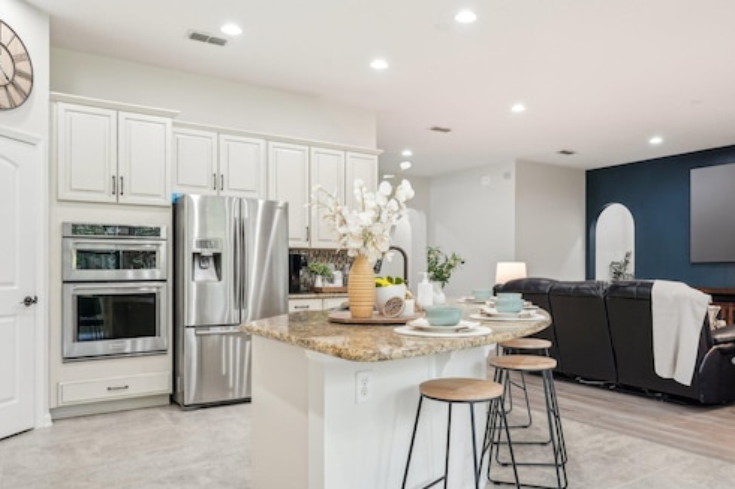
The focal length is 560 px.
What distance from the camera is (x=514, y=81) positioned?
5.32 meters

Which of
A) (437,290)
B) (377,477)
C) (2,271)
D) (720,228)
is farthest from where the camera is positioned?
(720,228)

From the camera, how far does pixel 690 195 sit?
821 centimetres

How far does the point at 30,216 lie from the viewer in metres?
3.99

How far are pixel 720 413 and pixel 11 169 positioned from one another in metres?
5.27

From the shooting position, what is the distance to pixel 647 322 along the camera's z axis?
4.29 metres

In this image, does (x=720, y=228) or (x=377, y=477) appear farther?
(x=720, y=228)

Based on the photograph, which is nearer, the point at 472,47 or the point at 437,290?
the point at 437,290

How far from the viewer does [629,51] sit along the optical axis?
4.48 meters

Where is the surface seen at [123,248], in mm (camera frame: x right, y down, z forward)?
(-1858, 38, 4453)

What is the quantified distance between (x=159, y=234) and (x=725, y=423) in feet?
14.6

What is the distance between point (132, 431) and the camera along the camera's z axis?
3.93 metres

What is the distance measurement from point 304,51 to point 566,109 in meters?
3.11

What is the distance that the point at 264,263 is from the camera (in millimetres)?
4819

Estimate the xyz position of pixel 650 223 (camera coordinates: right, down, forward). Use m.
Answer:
(4.56, -0.34, 8.82)

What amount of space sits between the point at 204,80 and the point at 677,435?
4.82m

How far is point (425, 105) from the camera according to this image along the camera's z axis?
614 centimetres

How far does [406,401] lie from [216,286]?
110 inches

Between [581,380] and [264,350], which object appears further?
[581,380]

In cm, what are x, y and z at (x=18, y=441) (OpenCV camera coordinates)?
(-221, 126, 371)

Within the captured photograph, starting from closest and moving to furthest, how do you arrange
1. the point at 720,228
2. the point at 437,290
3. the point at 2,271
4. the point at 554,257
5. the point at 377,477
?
the point at 377,477 → the point at 437,290 → the point at 2,271 → the point at 720,228 → the point at 554,257

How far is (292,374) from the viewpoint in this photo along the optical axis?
2.18 m

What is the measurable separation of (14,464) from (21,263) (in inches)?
51.9
